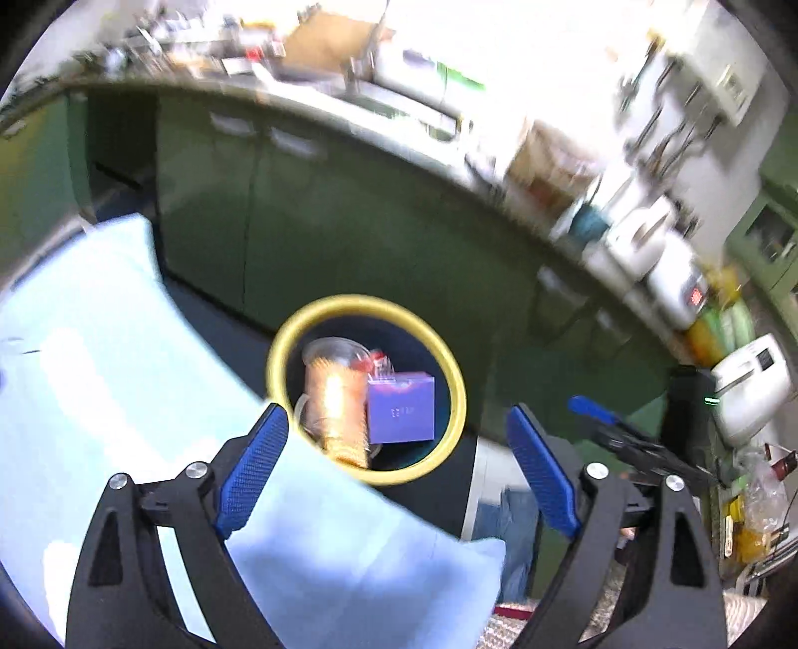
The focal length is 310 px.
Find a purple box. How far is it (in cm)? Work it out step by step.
Position in the image: (403, 400)
Edge pixels: (367, 409), (434, 406)
Size in the image = sqrt((434 - 367)^2 + (409 - 406)^2) = 67 px
Real size: about 8.2 cm
Depth = focal length * real size / size in the image = 310 * 8.2 / 67 = 37.9 cm
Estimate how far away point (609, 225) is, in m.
0.540
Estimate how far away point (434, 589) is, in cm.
18.1
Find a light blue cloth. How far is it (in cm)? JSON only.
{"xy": [328, 537], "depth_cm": 18.6}
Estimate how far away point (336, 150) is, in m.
0.524
